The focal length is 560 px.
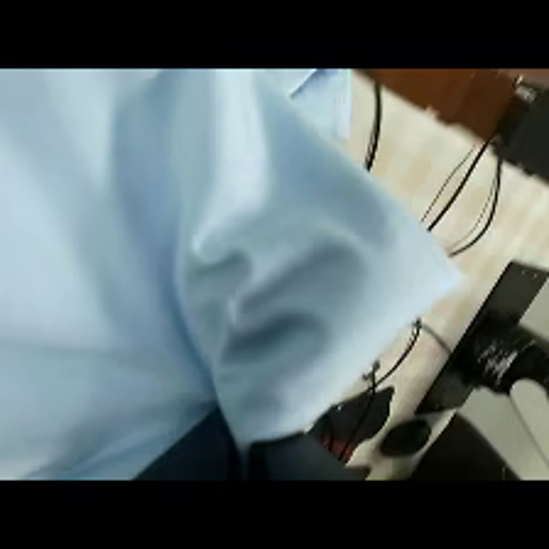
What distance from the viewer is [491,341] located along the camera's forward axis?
855 mm
